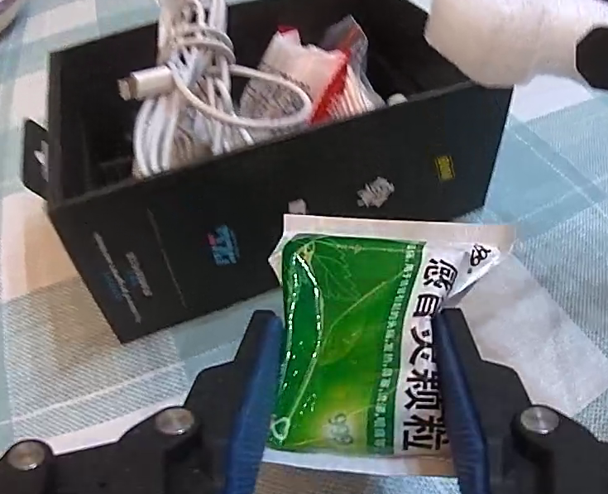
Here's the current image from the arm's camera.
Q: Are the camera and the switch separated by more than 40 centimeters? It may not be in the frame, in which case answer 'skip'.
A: skip
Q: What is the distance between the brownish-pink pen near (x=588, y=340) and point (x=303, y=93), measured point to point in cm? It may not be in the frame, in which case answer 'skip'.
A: skip
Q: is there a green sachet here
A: Yes.
